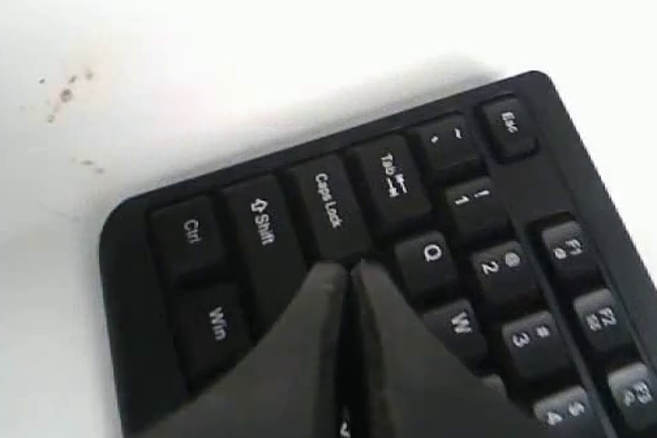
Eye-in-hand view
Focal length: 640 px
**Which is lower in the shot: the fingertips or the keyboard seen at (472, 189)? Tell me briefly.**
The fingertips are lower in the shot.

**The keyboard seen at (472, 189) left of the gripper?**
No.

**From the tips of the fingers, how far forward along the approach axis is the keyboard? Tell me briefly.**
0.063 m more.

